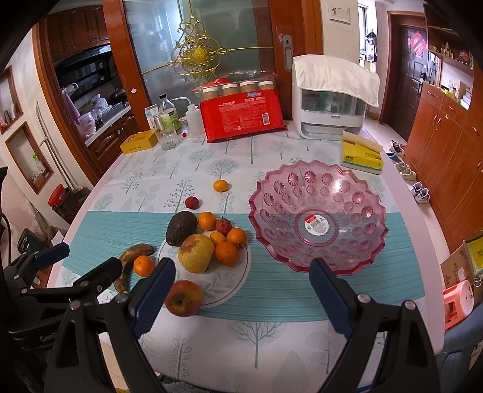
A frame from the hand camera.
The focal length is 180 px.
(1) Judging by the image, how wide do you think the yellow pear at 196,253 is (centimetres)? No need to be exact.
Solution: around 6 centimetres
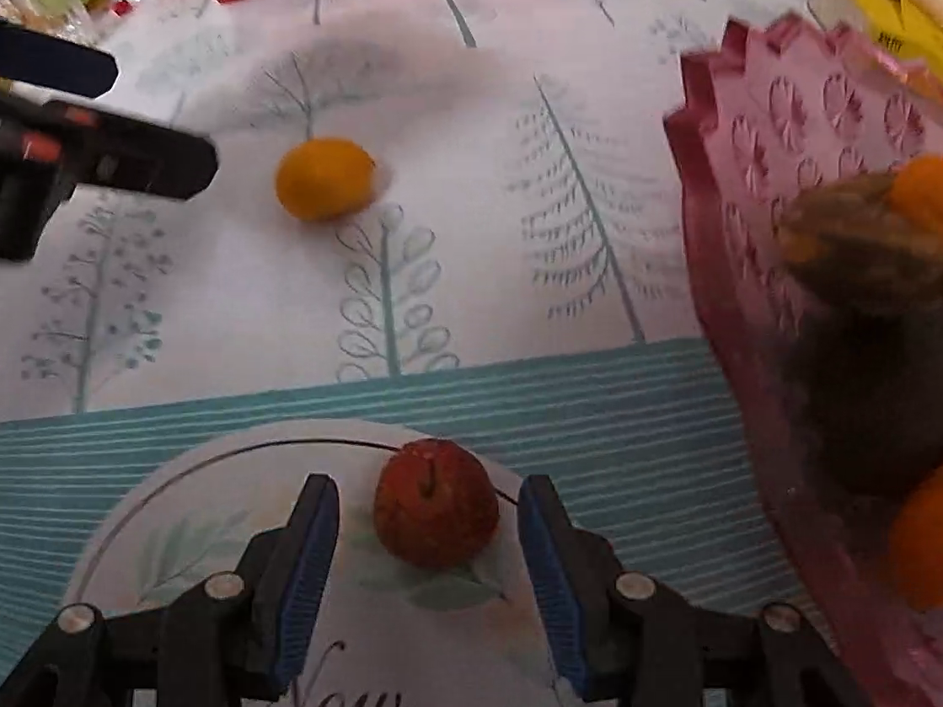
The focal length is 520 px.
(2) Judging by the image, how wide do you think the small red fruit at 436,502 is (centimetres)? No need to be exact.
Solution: around 3 centimetres
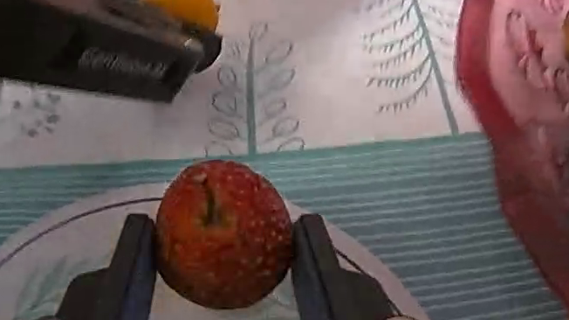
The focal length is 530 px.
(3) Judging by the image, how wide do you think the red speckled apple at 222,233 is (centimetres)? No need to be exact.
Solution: around 3 centimetres
